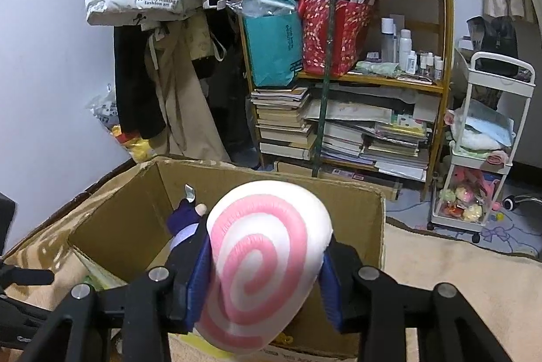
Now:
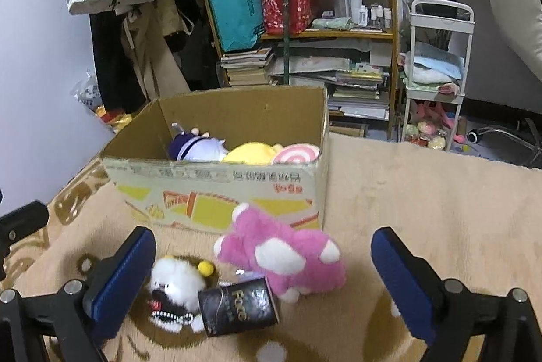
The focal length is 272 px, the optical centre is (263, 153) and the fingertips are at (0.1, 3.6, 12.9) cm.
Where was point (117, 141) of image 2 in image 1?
[93, 218]
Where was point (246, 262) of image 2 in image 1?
out of view
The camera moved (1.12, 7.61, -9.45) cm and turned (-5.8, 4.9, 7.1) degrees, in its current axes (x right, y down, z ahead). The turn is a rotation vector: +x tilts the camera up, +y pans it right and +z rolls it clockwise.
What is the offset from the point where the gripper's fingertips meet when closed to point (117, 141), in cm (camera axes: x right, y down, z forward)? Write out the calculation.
Match in image 1: (93, 218)
Lens distortion: too large to triangulate
Estimated depth ≈ 30.6 cm
Right of the camera ≈ -18.4 cm
Down from the camera ≈ -1.5 cm
Offset = (right, down, depth) - fingertips = (-18.4, -1.5, 30.6) - (0.1, 3.6, 12.9) = (-18.5, -5.1, 17.7) cm
Is that point where the fingertips would close? no
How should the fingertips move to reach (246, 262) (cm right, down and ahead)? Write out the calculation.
Match in image 1: out of view, so can't triangulate
Estimated depth ≈ 22.9 cm
Right of the camera ≈ -1.5 cm
Down from the camera ≈ 9.8 cm
Offset = (right, down, depth) - fingertips = (-1.5, 9.8, 22.9) - (0.1, 3.6, 12.9) = (-1.6, 6.2, 10.0) cm
Is that point where the fingertips would close? no
